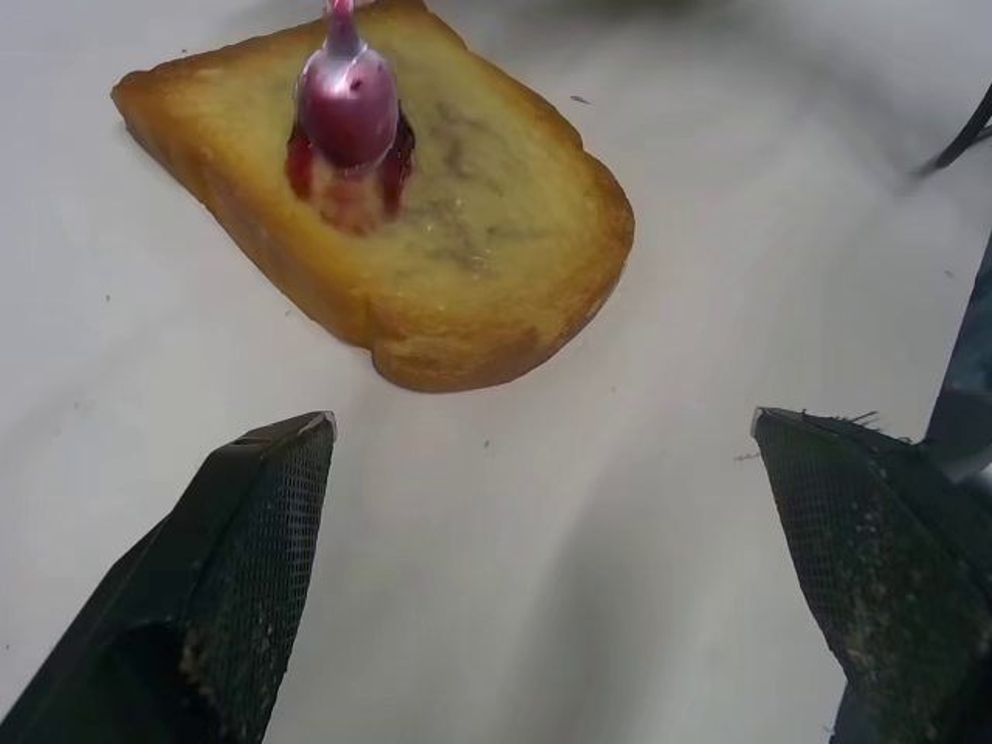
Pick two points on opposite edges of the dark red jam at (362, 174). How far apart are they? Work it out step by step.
Physical span ≈ 3.4 cm
Edges: (290, 185), (412, 167)
Span in pixels = √((412 - 290)² + (185 - 167)²) = 123 px
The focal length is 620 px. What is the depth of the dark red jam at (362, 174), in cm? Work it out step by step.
Depth = focal length · physical span / span in pixels = 620 · 3.4 / 123 = 17.1 cm
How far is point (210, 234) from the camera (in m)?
0.172
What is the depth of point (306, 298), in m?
0.158
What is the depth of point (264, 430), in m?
0.087
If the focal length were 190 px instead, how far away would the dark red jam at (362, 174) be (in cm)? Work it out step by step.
Depth = focal length · physical span / span in pixels = 190 · 3.4 / 123 = 5.3 cm
